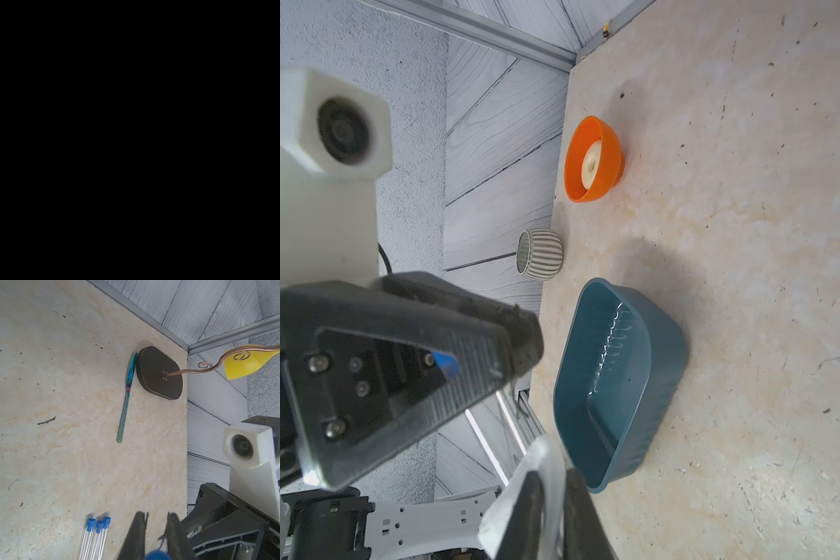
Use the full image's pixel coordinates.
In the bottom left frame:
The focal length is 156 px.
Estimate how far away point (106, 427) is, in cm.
34.9
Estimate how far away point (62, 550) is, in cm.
28.3
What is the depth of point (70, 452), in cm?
29.1
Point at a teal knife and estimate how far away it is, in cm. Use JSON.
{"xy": [125, 401], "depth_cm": 38.7}
